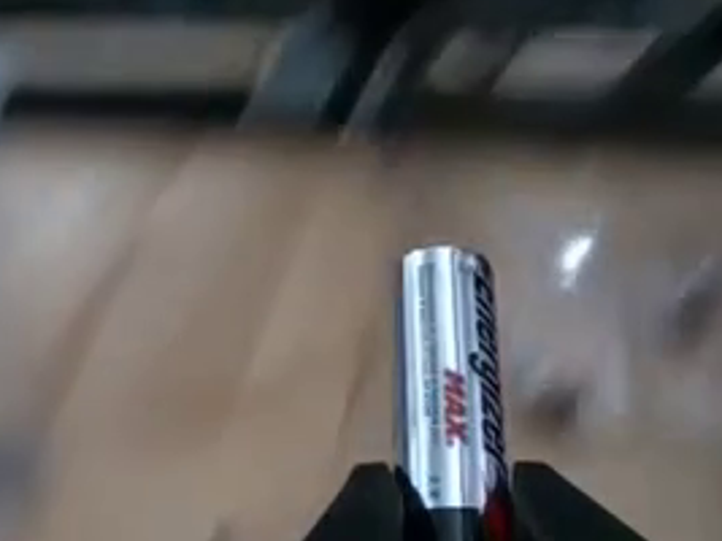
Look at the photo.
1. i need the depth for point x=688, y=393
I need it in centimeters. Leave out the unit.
34.2
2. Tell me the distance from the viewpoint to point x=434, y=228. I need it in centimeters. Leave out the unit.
45.5
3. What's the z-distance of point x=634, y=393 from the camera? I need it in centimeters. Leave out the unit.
34.3
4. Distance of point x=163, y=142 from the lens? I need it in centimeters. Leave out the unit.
56.0
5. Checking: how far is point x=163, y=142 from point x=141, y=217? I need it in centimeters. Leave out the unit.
9.9
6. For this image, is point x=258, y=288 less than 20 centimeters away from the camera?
No
